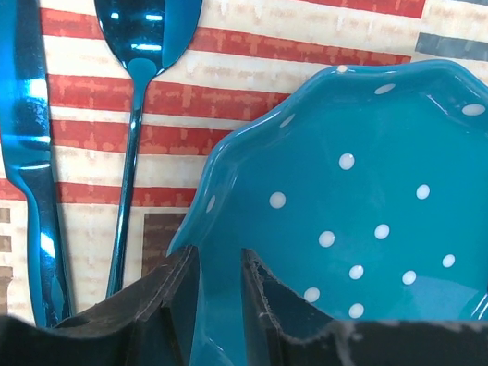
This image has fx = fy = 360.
Going 77mm along the direction the fingers point: short of the plate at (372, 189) still? (Y/N) -> N
Which would be closer to the fingertips, the knife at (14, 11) or the thin blue utensil handle at (47, 262)? -> the thin blue utensil handle
Lateral offset direction of the plate relative to the TCP: left or right? -> right
Tell me whether the jaws would still fall short of the spoon once pushed 30mm along their axis. (Y/N) -> Y
Side of the spoon with respect to the end effector: left or right? -> left
